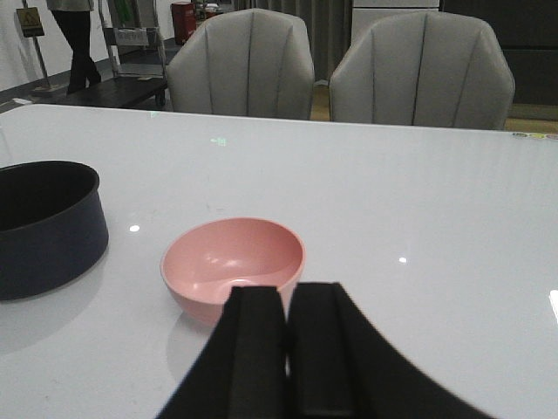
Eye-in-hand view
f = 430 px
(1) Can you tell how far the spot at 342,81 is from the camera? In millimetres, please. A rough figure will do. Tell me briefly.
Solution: 1196 mm, roughly.
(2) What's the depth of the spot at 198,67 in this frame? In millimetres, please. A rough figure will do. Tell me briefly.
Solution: Estimated at 1358 mm.
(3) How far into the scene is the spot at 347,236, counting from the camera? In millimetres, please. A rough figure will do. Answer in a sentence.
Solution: That's 534 mm.
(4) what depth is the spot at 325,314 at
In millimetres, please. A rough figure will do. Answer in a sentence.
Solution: The depth is 96 mm.
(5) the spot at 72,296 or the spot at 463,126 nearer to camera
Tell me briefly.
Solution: Going with the spot at 72,296.
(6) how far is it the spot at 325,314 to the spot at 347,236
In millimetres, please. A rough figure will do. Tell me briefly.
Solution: Around 445 mm, point to point.
